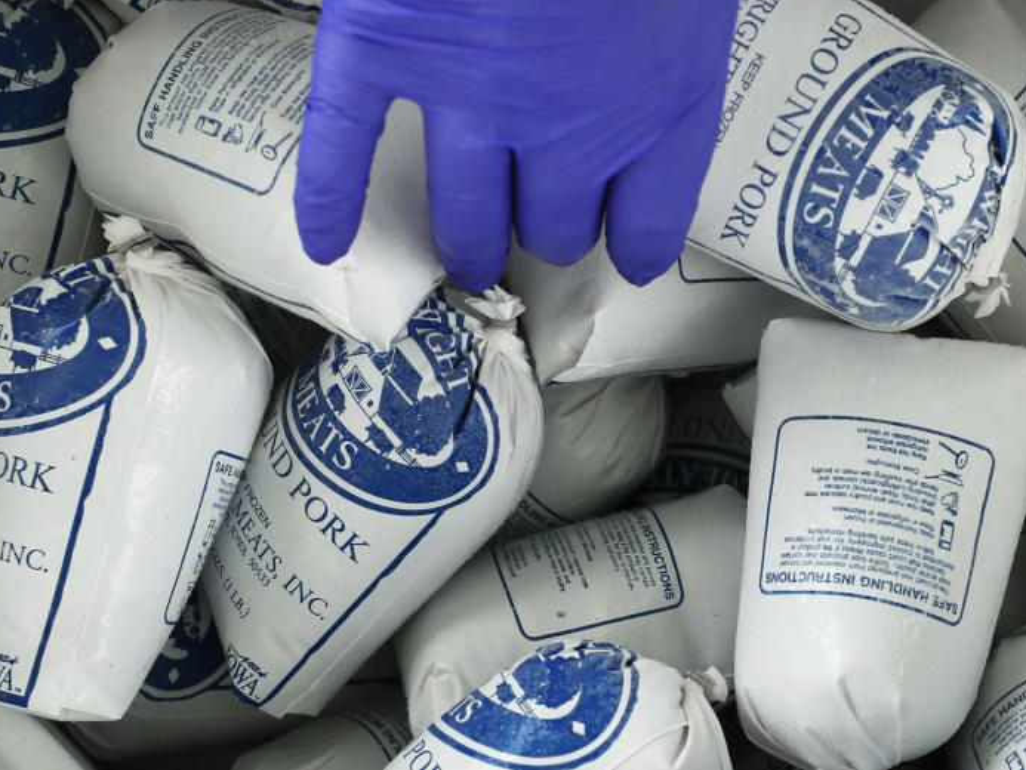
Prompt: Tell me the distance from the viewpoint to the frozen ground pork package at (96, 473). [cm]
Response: 62.9

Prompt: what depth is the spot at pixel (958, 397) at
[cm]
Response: 64.4

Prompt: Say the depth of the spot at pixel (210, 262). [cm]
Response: 66.6

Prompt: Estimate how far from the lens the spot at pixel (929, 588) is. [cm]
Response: 61.9

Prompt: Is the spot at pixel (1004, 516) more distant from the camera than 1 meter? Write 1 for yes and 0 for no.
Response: 0

